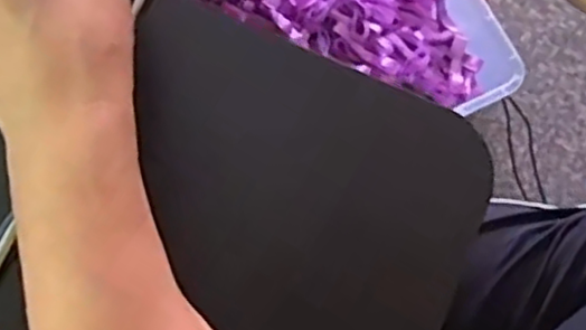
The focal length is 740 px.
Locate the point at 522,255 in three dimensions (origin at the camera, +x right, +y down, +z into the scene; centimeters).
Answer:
(15.8, 6.1, 50.8)

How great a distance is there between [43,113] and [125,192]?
40 mm

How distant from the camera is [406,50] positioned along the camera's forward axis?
0.724 m

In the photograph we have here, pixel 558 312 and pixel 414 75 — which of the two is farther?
pixel 414 75

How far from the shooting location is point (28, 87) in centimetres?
26.2

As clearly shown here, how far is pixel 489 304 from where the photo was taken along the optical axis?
0.505 metres

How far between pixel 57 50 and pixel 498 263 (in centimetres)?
35.0

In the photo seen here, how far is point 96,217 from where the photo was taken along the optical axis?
24.9 cm

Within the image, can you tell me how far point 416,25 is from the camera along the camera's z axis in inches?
29.40

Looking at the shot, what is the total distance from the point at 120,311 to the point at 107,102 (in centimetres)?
7.4

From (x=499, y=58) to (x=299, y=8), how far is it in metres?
0.204

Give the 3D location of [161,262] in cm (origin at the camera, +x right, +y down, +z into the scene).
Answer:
(-4.7, 3.5, 26.8)

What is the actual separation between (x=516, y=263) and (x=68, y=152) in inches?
13.75

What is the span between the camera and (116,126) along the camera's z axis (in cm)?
26.5

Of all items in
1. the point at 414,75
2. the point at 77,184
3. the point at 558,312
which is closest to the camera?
the point at 77,184

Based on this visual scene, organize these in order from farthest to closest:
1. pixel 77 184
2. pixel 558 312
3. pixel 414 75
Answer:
pixel 414 75 > pixel 558 312 > pixel 77 184

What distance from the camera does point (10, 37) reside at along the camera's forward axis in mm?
265

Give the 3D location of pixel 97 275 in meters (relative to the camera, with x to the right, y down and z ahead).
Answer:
(-0.063, 0.035, 0.241)

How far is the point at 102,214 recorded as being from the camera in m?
0.251

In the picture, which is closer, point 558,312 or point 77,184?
point 77,184

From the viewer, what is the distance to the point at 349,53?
2.320 feet

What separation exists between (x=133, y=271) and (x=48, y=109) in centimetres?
6.5

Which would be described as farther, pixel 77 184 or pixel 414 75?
pixel 414 75
